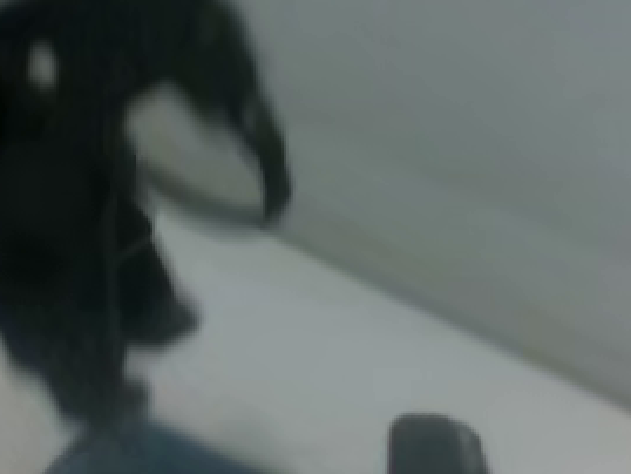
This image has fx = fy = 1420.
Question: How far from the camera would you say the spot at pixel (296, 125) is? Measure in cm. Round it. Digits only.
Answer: 89

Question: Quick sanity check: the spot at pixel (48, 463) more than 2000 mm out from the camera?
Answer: no

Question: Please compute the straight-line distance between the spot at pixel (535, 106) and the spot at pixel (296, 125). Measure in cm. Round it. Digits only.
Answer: 18

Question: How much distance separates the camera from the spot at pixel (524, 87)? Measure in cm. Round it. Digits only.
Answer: 77

